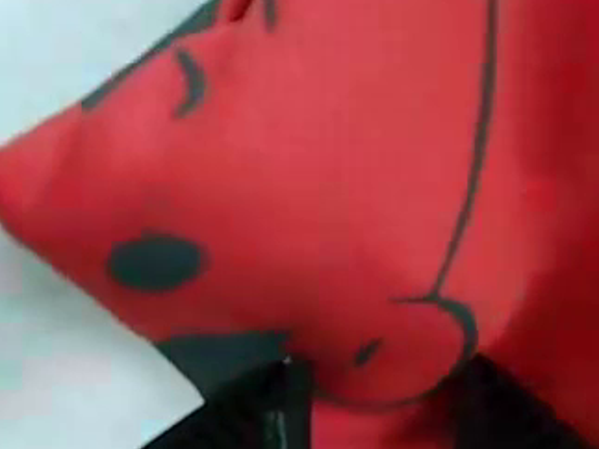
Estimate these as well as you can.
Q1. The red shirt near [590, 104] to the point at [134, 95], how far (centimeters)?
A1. 6 centimetres

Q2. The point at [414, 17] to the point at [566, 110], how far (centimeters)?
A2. 3 centimetres

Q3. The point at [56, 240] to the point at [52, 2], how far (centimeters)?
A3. 3 centimetres

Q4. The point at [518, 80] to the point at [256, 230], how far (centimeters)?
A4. 4 centimetres

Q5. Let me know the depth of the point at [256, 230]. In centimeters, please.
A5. 12 centimetres

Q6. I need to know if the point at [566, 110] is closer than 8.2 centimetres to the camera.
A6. no

